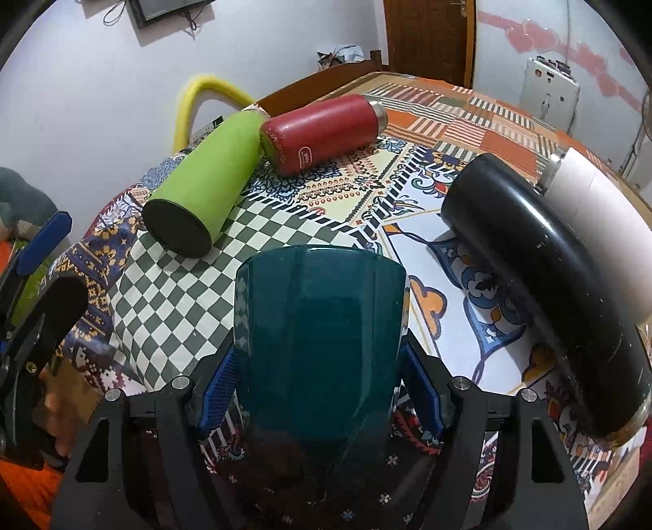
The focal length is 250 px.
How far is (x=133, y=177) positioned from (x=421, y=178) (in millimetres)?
1198

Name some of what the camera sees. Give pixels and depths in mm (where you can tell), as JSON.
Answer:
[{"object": "white flask", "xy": [603, 237]}, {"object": "black flask", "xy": [542, 285]}, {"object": "green bottle", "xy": [204, 196], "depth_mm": 163}, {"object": "patterned bed cover", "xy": [171, 285], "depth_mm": 181}, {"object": "dark teal cup", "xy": [320, 347], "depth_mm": 73}, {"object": "red bottle", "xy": [322, 131], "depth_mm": 201}]

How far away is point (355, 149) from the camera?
0.774ft

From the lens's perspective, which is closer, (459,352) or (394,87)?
(459,352)

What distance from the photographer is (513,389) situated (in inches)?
4.01

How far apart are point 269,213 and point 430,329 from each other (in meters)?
0.155

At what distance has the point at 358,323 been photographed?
0.243 ft

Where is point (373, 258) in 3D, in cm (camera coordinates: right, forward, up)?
(1.7, 7.9, 0.4)

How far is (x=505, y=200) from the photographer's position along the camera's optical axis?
0.104m

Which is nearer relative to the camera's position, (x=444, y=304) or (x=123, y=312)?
(x=444, y=304)

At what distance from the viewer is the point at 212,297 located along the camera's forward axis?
0.169 meters

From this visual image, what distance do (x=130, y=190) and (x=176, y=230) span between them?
1.293 feet

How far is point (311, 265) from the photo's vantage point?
0.077 meters

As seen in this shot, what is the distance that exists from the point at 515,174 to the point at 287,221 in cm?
17.1

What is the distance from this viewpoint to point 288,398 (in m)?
0.074

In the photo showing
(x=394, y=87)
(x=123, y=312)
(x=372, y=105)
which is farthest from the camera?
(x=394, y=87)

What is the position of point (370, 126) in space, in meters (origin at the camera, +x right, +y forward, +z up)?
(0.050, 0.213, 0.140)

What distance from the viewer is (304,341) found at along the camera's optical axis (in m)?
0.073
